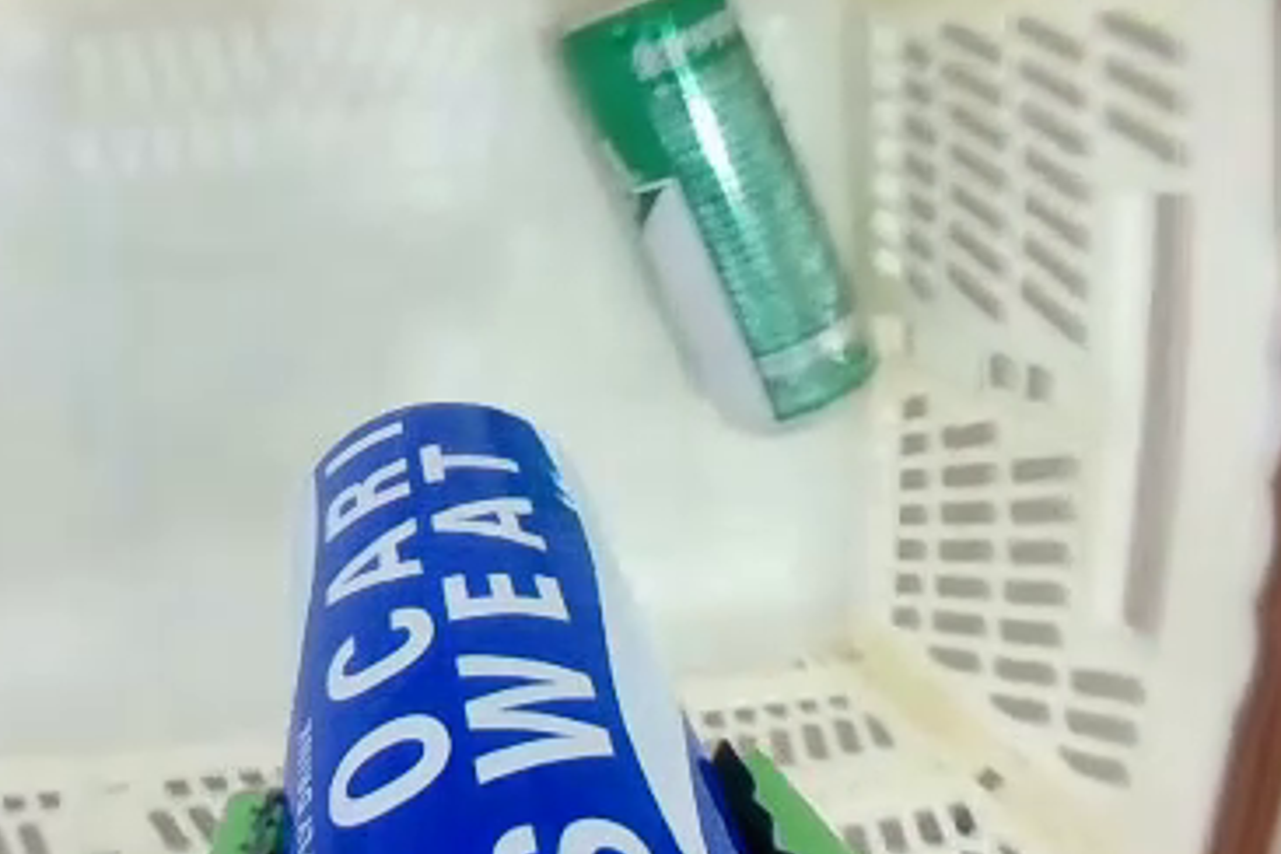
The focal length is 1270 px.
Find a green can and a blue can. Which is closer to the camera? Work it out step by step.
Green can: pixel (719, 197), depth: about 33.8 cm
Blue can: pixel (502, 740), depth: about 12.1 cm
Compare the depths: 12.1 < 33.8
Answer: blue can
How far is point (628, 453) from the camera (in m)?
0.40
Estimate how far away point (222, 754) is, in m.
0.40
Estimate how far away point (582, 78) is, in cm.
34.3
